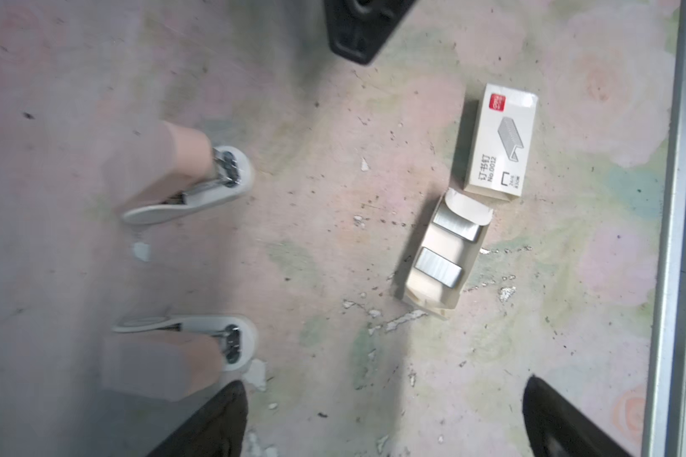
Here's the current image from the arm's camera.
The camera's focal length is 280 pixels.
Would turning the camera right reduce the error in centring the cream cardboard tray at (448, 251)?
yes

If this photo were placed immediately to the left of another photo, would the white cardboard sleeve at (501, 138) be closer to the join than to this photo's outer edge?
yes

